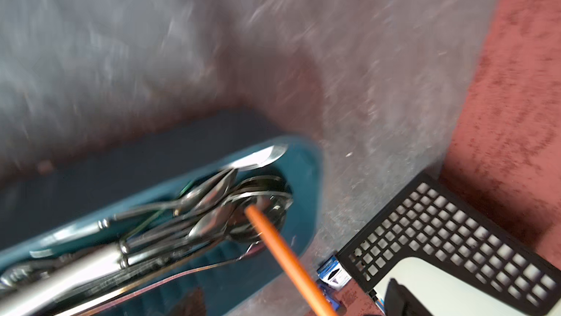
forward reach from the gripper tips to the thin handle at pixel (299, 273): 3.1 cm.
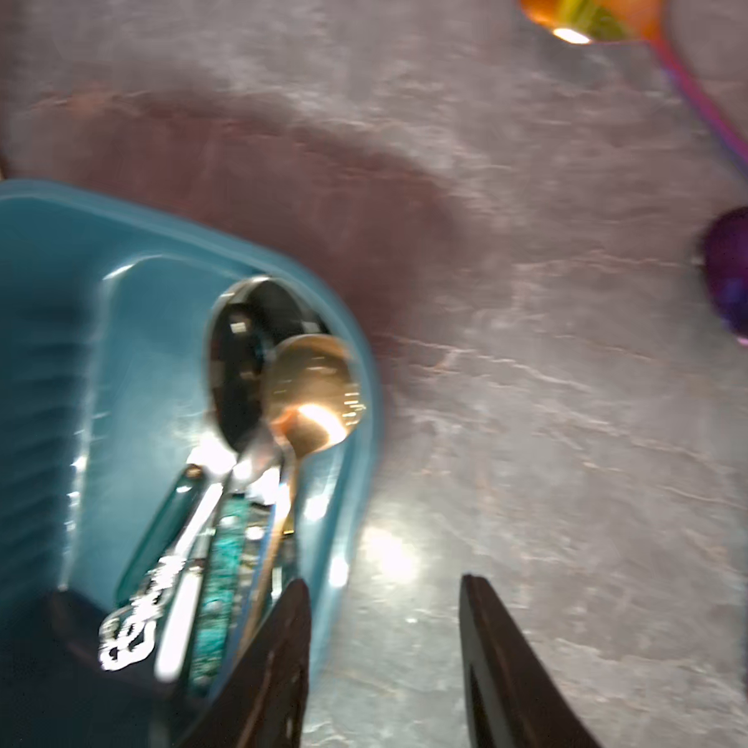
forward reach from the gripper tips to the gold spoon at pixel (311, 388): 7.1 cm.
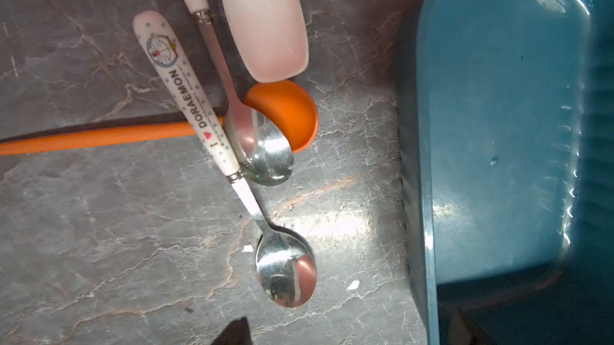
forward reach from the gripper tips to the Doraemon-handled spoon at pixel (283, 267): 8.0 cm.
